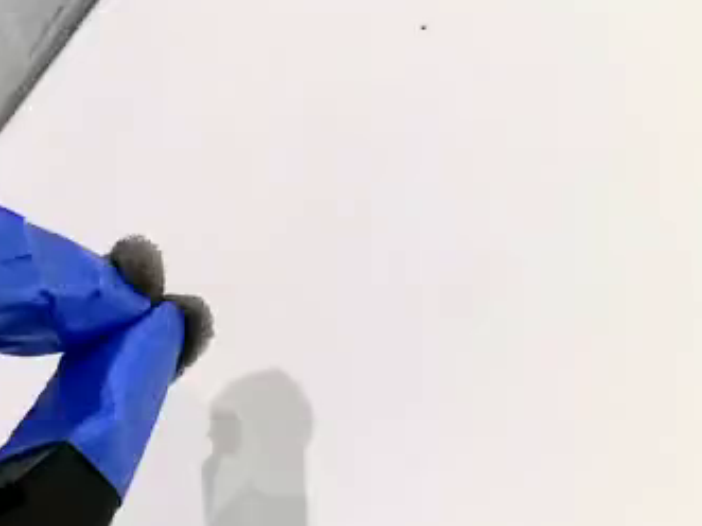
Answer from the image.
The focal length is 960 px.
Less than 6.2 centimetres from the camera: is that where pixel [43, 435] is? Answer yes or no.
No.

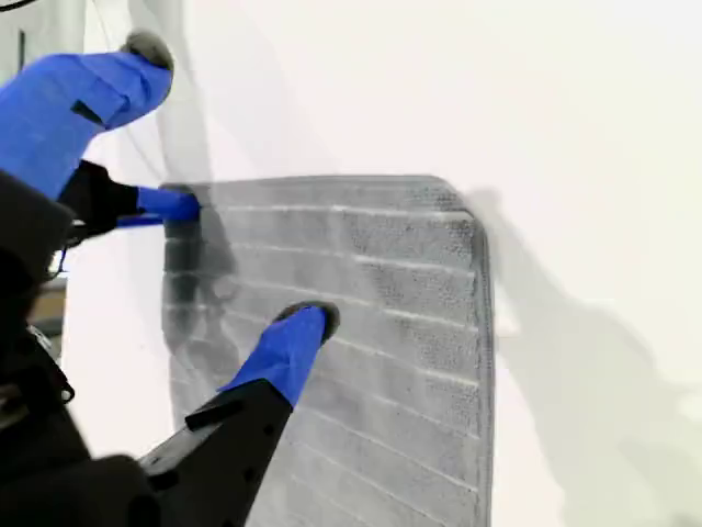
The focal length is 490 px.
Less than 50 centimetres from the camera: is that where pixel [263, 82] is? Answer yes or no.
Yes.

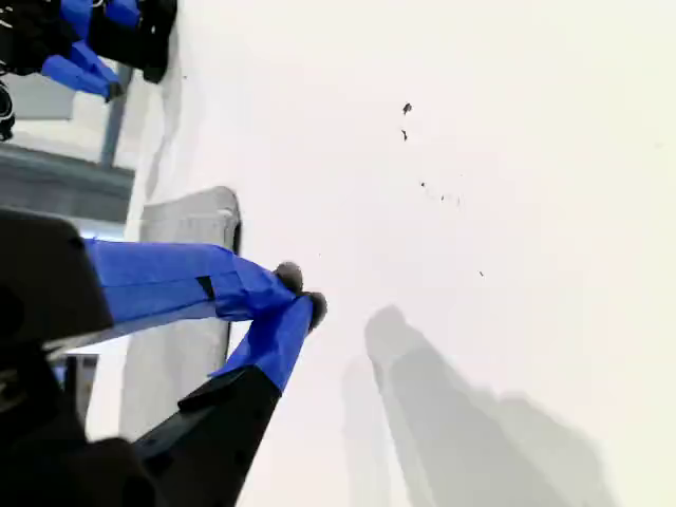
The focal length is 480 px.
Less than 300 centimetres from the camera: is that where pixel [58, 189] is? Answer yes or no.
Yes.

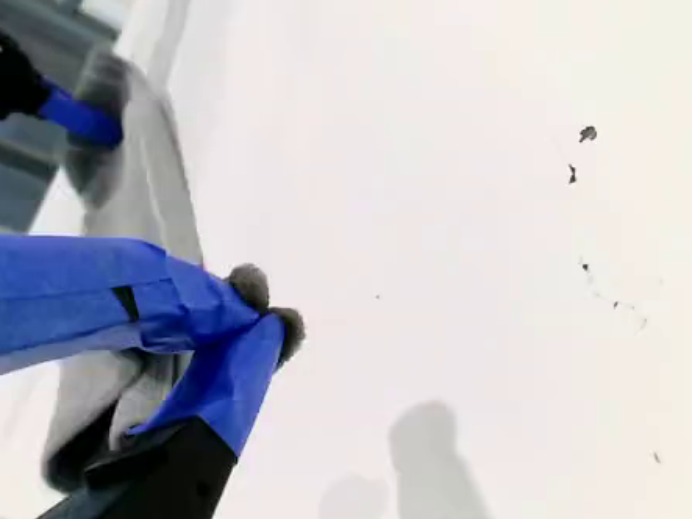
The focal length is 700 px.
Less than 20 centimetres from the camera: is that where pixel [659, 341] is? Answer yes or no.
Yes.

